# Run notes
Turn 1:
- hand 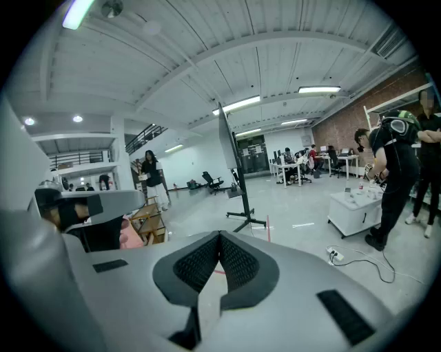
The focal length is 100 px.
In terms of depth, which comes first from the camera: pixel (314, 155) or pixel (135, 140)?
pixel (314, 155)
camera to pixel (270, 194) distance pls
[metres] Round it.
2.9 m
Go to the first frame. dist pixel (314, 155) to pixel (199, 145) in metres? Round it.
5.4 m
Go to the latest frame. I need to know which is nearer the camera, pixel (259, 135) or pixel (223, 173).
pixel (223, 173)
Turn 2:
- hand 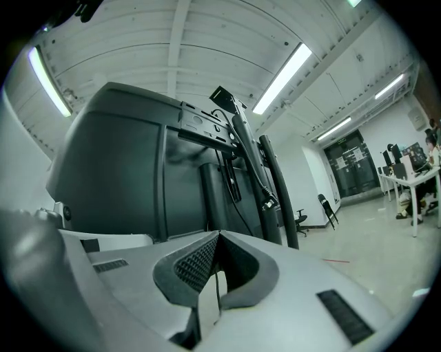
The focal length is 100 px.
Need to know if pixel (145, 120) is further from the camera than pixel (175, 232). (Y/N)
Y
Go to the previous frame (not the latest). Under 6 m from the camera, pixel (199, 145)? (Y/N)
Y
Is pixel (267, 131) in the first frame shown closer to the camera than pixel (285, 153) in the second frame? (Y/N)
N
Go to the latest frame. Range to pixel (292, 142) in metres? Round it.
2.8 m
